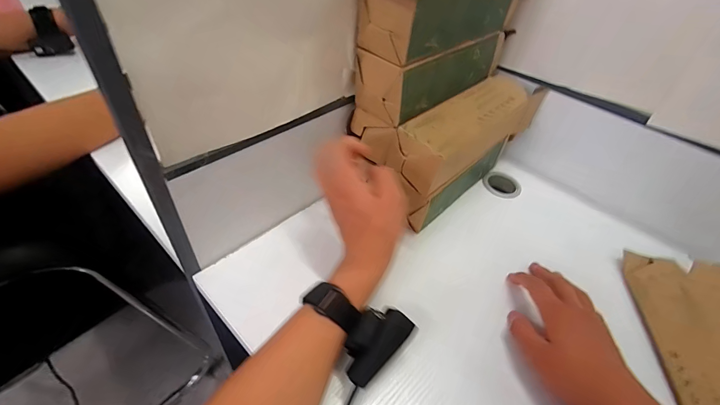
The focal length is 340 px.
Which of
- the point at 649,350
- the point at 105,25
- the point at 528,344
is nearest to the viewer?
the point at 105,25

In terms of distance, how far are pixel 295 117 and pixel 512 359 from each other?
32.9 cm

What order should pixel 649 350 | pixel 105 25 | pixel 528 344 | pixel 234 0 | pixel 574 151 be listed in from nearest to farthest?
pixel 105 25 < pixel 234 0 < pixel 528 344 < pixel 649 350 < pixel 574 151

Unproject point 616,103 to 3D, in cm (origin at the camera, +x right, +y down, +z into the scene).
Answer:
(34.5, -13.2, 46.1)

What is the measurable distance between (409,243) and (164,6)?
1.109 ft

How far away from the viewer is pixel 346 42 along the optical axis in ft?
1.203

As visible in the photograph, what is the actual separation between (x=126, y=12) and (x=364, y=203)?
8.62 inches

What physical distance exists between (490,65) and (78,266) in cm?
71.9

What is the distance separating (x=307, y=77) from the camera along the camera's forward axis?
348mm

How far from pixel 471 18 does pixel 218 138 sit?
301 mm

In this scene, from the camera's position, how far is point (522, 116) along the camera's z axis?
1.660ft

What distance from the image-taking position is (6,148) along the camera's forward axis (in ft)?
1.441

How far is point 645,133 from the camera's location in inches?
19.54

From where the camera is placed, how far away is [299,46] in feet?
1.055

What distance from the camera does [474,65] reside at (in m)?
0.445

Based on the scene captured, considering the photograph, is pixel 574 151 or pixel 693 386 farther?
pixel 574 151

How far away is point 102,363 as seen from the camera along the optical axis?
44.87 inches

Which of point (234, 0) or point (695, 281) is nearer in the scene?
point (234, 0)

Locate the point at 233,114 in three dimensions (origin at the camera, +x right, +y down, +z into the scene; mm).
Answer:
(-115, -80, 312)

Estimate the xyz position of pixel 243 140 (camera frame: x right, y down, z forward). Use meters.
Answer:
(-0.112, -0.059, 0.331)

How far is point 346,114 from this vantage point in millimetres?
414

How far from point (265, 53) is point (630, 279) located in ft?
1.610

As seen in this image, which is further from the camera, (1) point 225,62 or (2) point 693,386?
(2) point 693,386
